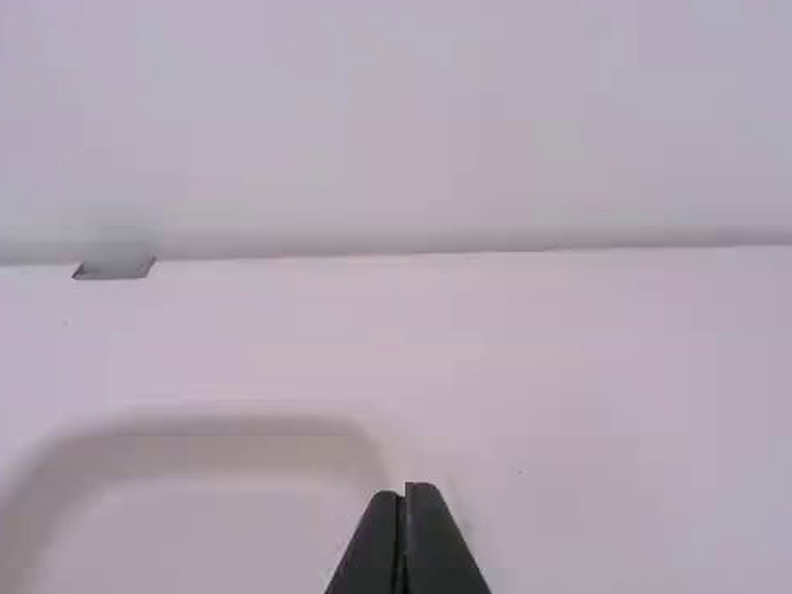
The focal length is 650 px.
what in-plane offset gets the end effector aligned with the shallow white dish at (153, 545) in the wrist cam view
In inches, please. Answer in a sentence.
Answer:
Centering the claw on the shallow white dish at (153, 545) means moving it 4.9 inches to the left and 7.1 inches down.
If the gripper moves 10 inches in the direction it points, is it still short of the shallow white dish at (153, 545), or not?
Answer:
no
